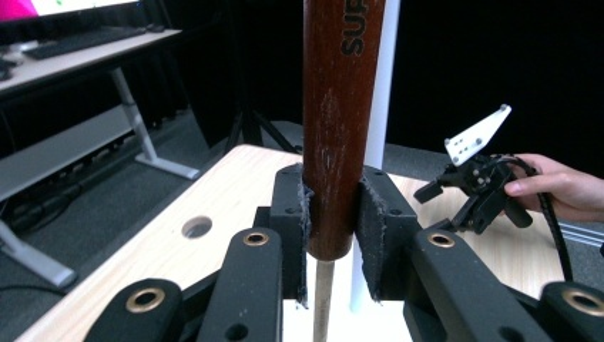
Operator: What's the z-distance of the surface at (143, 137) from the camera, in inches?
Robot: 73.1 inches.
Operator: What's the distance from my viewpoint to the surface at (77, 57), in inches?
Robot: 40.8 inches.
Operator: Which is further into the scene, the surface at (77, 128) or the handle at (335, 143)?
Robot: The surface at (77, 128).
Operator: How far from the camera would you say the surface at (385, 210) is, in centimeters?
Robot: 7.7 centimeters.
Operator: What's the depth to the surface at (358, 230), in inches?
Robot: 3.8 inches.
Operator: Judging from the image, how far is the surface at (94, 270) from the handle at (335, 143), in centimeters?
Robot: 161.7 centimeters.
